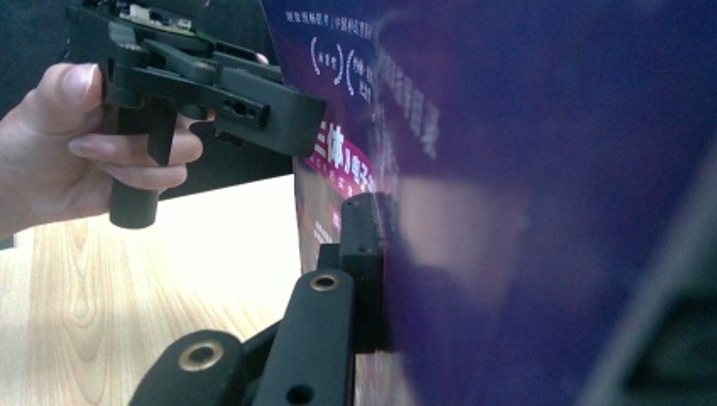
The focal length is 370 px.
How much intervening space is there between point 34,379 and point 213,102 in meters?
0.27

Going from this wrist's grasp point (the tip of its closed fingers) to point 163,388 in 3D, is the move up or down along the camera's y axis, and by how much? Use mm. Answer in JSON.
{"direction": "down", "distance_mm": 19}

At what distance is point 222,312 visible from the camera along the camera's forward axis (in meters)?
0.32

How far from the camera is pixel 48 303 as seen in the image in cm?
31.4

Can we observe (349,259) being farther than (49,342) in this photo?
No

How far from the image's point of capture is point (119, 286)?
0.34m

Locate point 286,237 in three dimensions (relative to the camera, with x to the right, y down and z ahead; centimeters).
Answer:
(-8.2, 3.9, 42.9)

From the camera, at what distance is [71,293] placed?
12.79 inches

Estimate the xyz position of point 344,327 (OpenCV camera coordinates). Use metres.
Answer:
(-0.002, 0.022, 0.066)

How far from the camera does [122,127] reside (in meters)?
0.19

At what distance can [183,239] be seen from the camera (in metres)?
0.41

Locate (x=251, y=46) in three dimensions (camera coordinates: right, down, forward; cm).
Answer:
(-32.7, -48.8, 113.3)

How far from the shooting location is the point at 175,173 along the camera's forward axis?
19.9 cm

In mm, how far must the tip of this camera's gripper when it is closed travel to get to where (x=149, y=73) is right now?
104

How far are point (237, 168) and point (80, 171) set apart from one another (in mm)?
1122

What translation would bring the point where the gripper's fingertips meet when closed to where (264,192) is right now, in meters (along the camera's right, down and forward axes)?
(-0.140, -0.025, 0.409)

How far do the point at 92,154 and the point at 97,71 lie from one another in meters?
0.04

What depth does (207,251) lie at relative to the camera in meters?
0.40

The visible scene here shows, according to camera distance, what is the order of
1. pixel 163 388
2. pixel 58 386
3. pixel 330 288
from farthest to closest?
pixel 58 386 > pixel 330 288 > pixel 163 388

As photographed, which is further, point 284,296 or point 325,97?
point 284,296

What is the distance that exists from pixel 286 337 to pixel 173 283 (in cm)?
33.3

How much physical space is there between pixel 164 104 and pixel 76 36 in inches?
1.96

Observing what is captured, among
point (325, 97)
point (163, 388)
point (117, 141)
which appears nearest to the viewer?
point (163, 388)

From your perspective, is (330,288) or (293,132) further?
(293,132)

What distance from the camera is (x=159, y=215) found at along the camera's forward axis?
443 millimetres

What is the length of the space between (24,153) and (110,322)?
0.18 metres

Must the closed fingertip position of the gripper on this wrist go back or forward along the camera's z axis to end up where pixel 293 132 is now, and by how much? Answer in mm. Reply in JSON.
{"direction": "forward", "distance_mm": 26}
